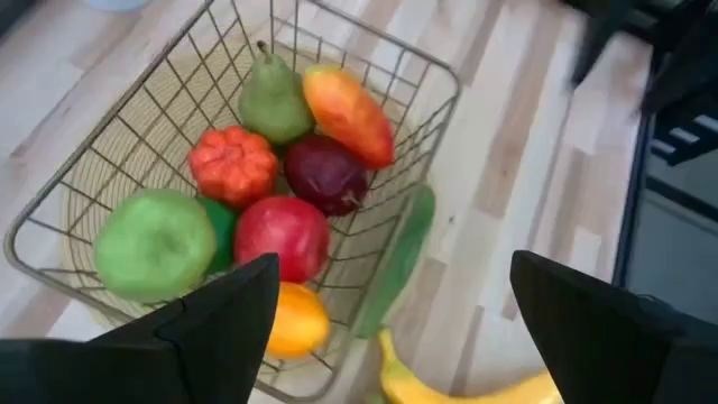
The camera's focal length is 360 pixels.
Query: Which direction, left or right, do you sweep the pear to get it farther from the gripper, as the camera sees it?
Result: Left.
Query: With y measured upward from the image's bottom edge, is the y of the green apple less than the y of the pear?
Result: Yes.
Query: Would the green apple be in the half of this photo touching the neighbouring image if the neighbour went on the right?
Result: No.
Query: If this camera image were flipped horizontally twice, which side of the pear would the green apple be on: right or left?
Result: Left.
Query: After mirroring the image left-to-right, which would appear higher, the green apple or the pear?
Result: The pear.
